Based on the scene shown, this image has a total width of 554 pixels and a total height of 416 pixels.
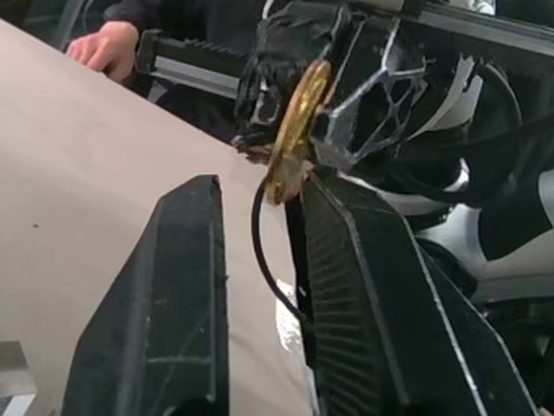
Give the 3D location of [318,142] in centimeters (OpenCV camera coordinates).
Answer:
(0.6, -1.0, 10.3)

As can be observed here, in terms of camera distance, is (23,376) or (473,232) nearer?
(23,376)

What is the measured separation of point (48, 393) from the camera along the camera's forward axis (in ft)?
0.976

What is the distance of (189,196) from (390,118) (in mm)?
61

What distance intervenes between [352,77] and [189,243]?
54 millimetres

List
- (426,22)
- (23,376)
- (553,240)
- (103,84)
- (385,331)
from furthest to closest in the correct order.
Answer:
(103,84) → (553,240) → (23,376) → (426,22) → (385,331)

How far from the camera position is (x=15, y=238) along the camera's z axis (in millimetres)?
371

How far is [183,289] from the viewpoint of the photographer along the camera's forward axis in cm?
6.8

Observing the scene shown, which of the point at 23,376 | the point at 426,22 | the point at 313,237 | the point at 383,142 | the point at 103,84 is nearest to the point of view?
the point at 313,237

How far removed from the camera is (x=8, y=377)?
10.81 inches

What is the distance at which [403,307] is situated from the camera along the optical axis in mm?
68

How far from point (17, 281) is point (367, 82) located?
28.2cm

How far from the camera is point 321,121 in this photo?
0.338 feet

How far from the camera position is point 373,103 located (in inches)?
4.86

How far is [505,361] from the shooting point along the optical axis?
0.068 metres

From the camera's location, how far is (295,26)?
5.26 inches

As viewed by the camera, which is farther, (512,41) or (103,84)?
(103,84)

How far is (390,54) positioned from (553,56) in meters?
0.066

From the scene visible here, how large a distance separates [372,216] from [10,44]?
0.579m

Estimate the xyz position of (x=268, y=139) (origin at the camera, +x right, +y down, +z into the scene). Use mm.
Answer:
(-2, -11, 106)

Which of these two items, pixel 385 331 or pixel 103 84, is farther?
pixel 103 84

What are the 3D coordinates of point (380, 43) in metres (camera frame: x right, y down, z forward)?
(0.021, -0.033, 0.132)

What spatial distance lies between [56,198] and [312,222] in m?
0.369
